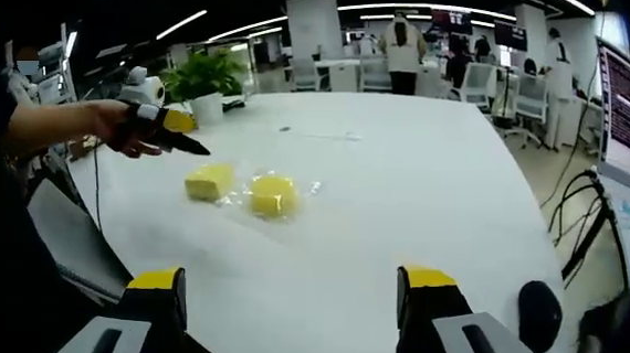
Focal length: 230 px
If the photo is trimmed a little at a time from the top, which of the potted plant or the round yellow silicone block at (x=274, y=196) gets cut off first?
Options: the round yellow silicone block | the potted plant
the potted plant
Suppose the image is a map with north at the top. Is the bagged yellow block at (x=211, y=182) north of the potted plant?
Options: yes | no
no
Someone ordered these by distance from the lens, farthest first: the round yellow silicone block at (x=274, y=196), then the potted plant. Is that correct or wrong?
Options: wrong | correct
wrong
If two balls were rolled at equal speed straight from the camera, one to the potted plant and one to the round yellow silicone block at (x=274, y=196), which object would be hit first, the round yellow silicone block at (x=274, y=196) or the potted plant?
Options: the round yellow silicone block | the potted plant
the round yellow silicone block
